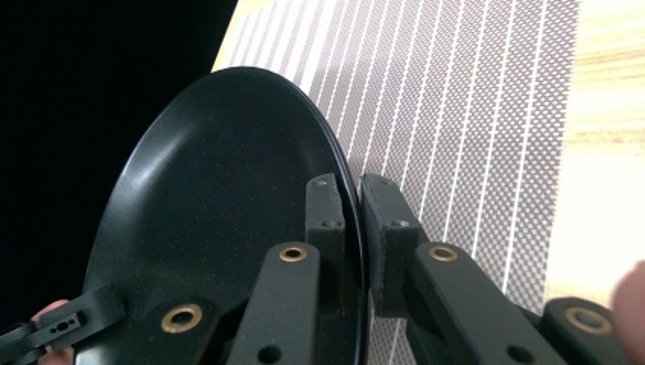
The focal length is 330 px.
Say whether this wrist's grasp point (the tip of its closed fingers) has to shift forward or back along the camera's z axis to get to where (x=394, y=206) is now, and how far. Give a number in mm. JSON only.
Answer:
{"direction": "back", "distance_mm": 27}

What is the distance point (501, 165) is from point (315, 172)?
7.7 cm

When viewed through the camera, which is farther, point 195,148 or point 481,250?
point 195,148

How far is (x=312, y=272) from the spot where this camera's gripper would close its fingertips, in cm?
5.2

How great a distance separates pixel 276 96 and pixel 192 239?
0.098 m

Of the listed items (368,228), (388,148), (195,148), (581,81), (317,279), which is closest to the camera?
(317,279)

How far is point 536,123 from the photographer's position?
13.3 centimetres

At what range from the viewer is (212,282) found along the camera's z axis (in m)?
0.175

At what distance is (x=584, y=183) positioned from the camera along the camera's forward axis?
117 mm

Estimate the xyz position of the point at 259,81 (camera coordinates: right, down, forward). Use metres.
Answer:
(-0.032, -0.051, 0.167)

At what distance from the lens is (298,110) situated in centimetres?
14.5

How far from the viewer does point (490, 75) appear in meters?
0.152

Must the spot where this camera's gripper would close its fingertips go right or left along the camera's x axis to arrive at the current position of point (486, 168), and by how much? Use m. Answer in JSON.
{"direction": "right", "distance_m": 0.061}

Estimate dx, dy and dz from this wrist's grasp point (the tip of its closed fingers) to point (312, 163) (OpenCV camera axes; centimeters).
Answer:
(-1.3, -1.4, 2.4)

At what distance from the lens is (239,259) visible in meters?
0.166

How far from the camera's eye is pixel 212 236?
184mm

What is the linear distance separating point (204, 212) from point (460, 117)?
146 millimetres

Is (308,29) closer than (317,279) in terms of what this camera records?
No

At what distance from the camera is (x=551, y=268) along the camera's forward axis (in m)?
0.115

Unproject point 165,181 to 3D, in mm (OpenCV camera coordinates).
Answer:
(-103, 0, 217)

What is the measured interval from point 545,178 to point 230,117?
155 mm

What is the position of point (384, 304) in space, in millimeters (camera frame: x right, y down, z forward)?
(15, 30, 80)

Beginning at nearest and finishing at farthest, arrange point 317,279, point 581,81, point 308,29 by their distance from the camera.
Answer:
1. point 317,279
2. point 581,81
3. point 308,29

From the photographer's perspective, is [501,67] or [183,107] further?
[183,107]

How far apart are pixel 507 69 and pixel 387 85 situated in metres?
0.063

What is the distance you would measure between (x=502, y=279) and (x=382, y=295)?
2.75 inches

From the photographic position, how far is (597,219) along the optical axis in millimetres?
112
